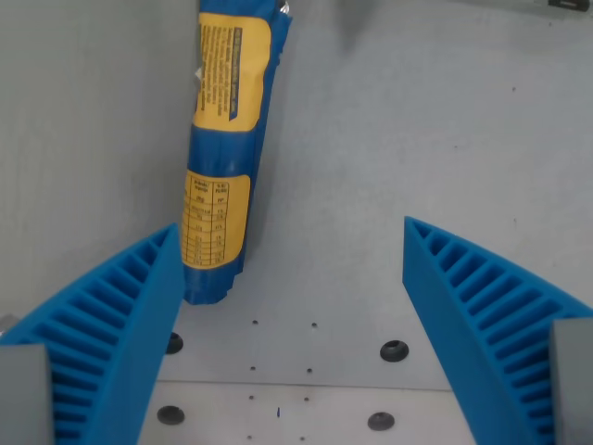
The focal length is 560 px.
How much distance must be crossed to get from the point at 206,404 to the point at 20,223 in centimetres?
16.2

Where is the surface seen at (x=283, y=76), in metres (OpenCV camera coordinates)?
(-0.007, -0.073, 0.271)

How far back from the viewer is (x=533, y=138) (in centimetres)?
28.9

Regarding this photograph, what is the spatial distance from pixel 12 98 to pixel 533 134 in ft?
0.85

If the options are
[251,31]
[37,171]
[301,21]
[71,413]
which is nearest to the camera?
[71,413]

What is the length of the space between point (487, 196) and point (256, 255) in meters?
0.13

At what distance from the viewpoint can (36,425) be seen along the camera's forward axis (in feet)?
0.27

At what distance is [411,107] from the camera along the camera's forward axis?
27.9 cm

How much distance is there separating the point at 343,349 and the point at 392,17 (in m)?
0.20

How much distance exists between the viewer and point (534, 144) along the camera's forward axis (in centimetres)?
29.0

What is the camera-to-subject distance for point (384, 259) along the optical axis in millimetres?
321

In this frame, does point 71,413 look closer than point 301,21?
Yes

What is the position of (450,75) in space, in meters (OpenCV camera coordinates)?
(0.073, -0.074, 0.273)

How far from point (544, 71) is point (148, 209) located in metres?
0.21

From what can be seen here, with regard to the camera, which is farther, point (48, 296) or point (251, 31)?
point (48, 296)

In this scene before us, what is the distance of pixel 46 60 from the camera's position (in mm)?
265

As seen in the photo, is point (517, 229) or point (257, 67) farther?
point (517, 229)

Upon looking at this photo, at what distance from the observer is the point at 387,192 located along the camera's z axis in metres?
0.30

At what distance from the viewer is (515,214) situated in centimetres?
30.9

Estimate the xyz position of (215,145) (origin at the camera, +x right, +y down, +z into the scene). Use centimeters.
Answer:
(-3.8, -3.8, 25.2)

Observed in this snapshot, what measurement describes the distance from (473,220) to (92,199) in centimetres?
20.6

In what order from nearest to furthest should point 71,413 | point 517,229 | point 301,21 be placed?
point 71,413 → point 301,21 → point 517,229

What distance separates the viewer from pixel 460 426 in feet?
1.26
